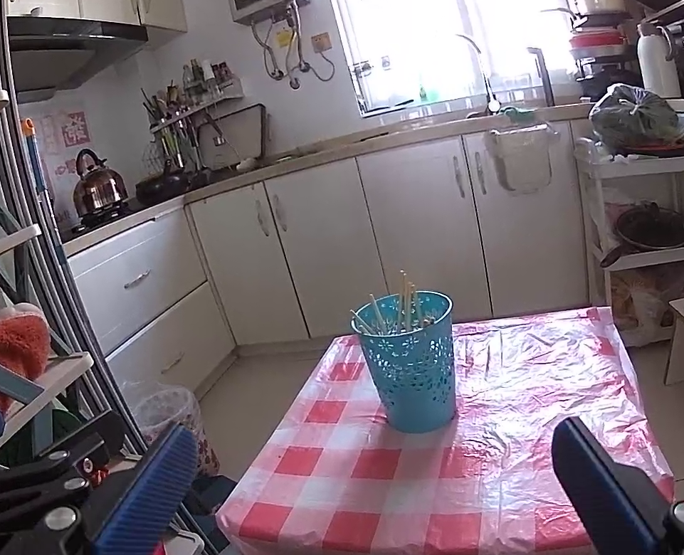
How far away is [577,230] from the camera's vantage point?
1328 mm

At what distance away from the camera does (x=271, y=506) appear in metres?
0.474

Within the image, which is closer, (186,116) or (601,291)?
(601,291)

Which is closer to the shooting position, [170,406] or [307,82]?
[170,406]

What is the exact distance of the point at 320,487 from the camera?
19.42 inches

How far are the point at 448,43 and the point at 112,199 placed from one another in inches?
62.80

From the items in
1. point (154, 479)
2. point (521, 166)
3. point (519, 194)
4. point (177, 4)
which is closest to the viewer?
point (154, 479)

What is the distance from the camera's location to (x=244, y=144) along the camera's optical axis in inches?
79.62

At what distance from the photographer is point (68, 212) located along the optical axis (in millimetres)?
1697

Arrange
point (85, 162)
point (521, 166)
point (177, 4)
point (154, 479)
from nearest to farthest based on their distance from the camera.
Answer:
1. point (154, 479)
2. point (521, 166)
3. point (85, 162)
4. point (177, 4)

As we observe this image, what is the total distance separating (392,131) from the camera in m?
1.806

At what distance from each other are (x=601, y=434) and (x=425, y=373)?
0.232 m

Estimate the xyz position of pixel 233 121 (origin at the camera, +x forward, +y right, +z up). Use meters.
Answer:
(2.045, -0.545, 0.779)

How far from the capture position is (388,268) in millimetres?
1593

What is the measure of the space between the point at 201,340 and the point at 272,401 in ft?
1.329

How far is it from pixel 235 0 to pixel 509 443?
208.3 centimetres

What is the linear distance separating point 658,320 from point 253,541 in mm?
1256

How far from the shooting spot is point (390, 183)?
1.478 m

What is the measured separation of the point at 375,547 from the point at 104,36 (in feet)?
6.042

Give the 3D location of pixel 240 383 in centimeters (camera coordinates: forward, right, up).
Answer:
(172.3, -41.7, -42.9)

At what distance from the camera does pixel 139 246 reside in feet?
4.769

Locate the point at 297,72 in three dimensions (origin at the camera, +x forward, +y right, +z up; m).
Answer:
(1.934, -0.227, 0.984)

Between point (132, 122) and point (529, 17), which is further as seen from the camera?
point (132, 122)
